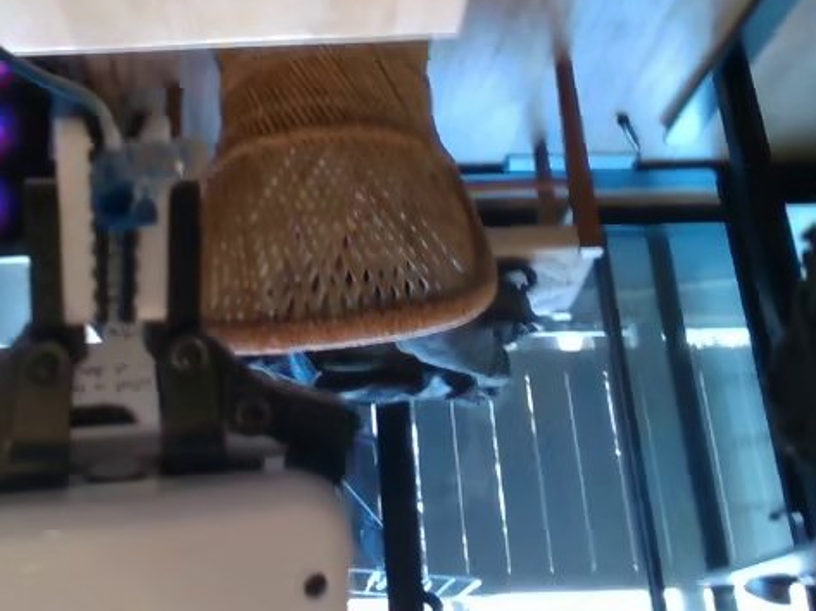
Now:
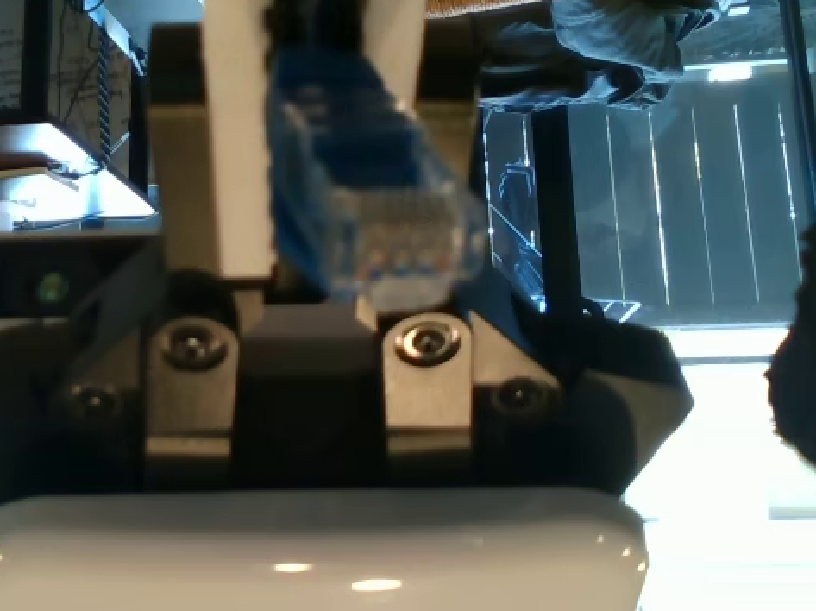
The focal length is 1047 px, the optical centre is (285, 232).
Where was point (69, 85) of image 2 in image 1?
out of view
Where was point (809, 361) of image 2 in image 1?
on the gripper
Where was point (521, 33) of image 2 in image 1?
hidden
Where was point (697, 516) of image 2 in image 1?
out of view
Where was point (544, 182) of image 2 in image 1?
[388, 459]
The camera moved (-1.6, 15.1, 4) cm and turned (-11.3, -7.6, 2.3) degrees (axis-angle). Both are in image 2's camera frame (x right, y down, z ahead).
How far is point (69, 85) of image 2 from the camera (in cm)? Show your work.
Match in image 1: out of view, so can't triangulate
Estimated depth ~ 241.9 cm
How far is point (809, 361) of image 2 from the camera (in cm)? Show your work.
Match in image 1: it moves with the camera, so can't triangulate
Estimated depth ~ 12.7 cm
